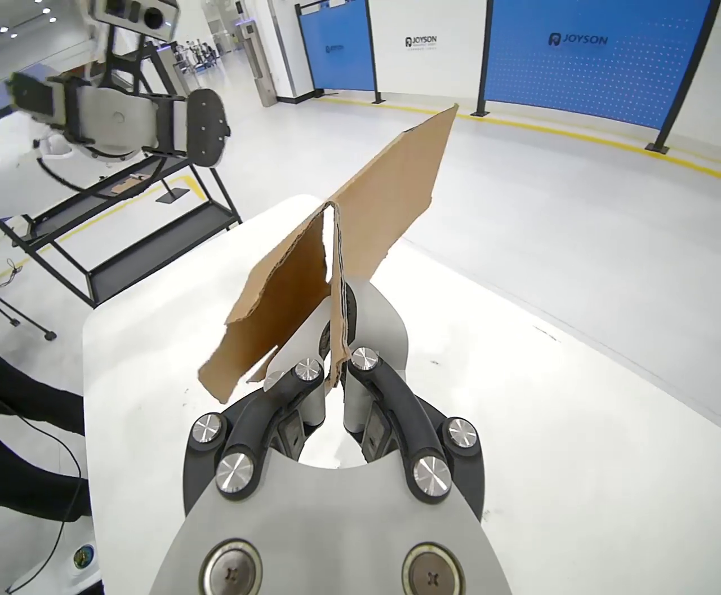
The spot at pixel <596, 43> is less than 90 centimeters from camera, true?
[A] No
[B] Yes
[A]
The spot at pixel <86, 258> is less than 300 centimeters from camera, true?
[A] No
[B] Yes
[B]
The spot at pixel <231, 286> is less than 100 centimeters from camera, true?
[A] No
[B] Yes
[B]
The spot at pixel <470, 378> is less than 16 centimeters from camera, true?
[A] Yes
[B] No
[B]
The spot at pixel <617, 356> is less than 200 centimeters from camera, true?
[A] No
[B] Yes
[B]
